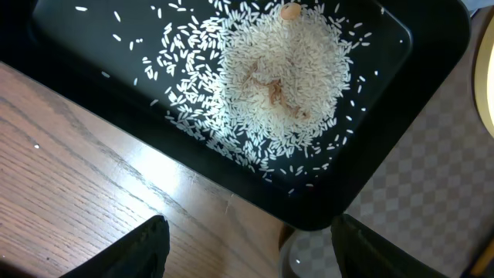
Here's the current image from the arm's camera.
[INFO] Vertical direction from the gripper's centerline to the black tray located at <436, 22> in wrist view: up
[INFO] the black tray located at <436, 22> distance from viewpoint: 17.7 cm
